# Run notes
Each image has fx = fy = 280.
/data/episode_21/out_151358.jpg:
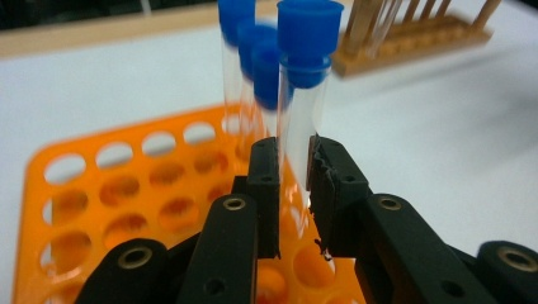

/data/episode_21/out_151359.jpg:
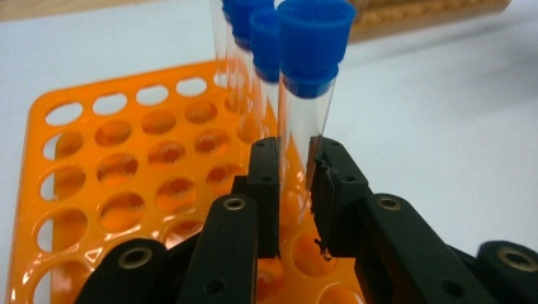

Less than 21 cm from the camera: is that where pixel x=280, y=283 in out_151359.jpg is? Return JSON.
{"result": true}
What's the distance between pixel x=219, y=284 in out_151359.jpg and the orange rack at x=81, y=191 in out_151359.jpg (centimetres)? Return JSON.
{"result_cm": 10}
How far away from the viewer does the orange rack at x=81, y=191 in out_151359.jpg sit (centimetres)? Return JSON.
{"result_cm": 12}
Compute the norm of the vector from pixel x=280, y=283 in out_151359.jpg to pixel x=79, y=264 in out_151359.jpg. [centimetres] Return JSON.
{"result_cm": 8}
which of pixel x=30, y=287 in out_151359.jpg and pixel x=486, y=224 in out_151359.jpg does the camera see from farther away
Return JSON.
{"result": "pixel x=486, y=224 in out_151359.jpg"}
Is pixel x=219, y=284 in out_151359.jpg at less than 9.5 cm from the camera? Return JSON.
{"result": true}
